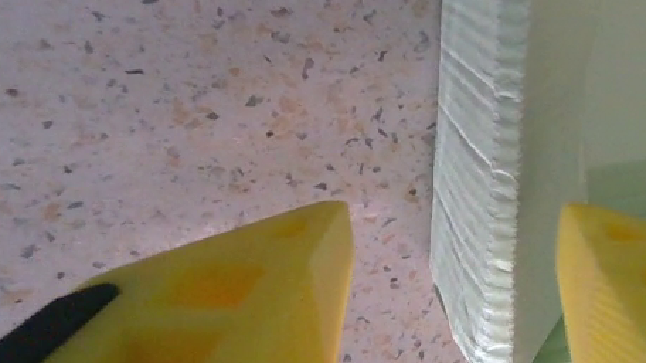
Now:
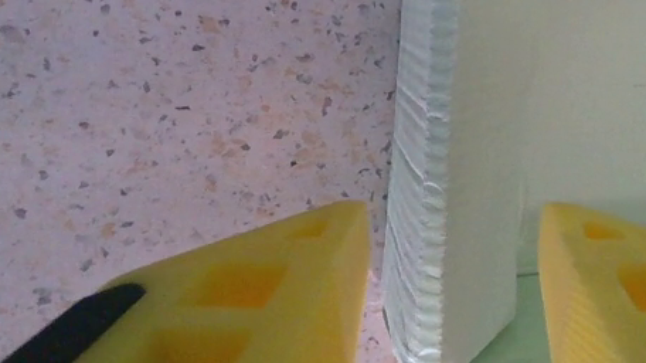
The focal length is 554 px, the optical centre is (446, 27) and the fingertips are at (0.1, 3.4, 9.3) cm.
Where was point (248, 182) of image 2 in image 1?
[217, 155]
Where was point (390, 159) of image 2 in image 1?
[384, 129]
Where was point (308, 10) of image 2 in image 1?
out of view
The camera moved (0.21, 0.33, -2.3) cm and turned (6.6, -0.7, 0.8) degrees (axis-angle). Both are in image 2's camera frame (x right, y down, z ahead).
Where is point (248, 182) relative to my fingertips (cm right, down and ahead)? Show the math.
In image 1: (217, 155)
Lens distortion: small
Without the rotation = (217, 155) rotated by (-6.6, 0.7, -0.8) degrees = (219, 227)
Shift in y = 227 - 182 = 45 px
Pixels from centre = 227 - 27 = 200 px
Depth = (focal length * move down - pixels from centre * move ahead) / shift = (554 * 0.33 - 200 * (-2.3)) / 45 = (182.82 - (-460)) / 45 = 642.82 / 45 = 14.3 cm
Right of the camera = (x - centre x) * depth / focal length = (248 - 446) * 14.3 / 554 = -5.1 cm
Down from the camera = (y - centre y) * depth / focal length = (182 - 27) * 14.3 / 554 = 4.0 cm
Offset = (right, down, depth) - fingertips = (-5.1, 4.0, 14.3) - (0.1, 3.4, 9.3) = (-5.2, 0.6, 5.0) cm
Between the fingers? no
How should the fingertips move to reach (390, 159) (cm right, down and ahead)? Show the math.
In image 1: (384, 129)
Lens distortion: small
Without the rotation = (384, 129) rotated by (-6.6, 0.7, -0.8) degrees = (391, 197)
Shift in y = 197 - 159 = 38 px
Pixels from centre = 197 - 27 = 170 px
Depth = (focal length * move down - pixels from centre * move ahead) / shift = (554 * 0.33 - 170 * (-2.3)) / 38 = (182.82 - (-391)) / 38 = 573.82 / 38 = 15.1 cm
Right of the camera = (x - centre x) * depth / focal length = (390 - 446) * 15.1 / 554 = -1.5 cm
Down from the camera = (y - centre y) * depth / focal length = (159 - 27) * 15.1 / 554 = 3.6 cm
Offset = (right, down, depth) - fingertips = (-1.5, 3.6, 15.1) - (0.1, 3.4, 9.3) = (-1.6, 0.2, 5.8) cm
Between the fingers? no
